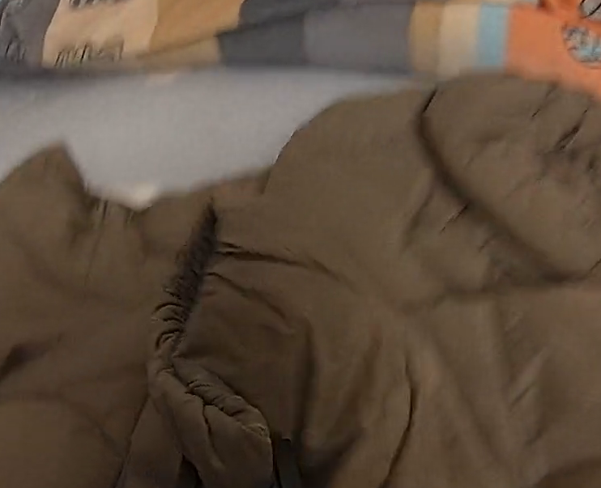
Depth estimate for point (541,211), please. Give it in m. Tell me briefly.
The picture puts point (541,211) at a depth of 0.207 metres.

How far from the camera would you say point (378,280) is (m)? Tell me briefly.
The picture puts point (378,280) at a depth of 0.198 metres.

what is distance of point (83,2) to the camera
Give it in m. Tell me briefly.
The picture puts point (83,2) at a depth of 0.552 metres.

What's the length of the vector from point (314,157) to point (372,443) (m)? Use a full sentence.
The segment joining point (314,157) and point (372,443) has a length of 0.159 metres.

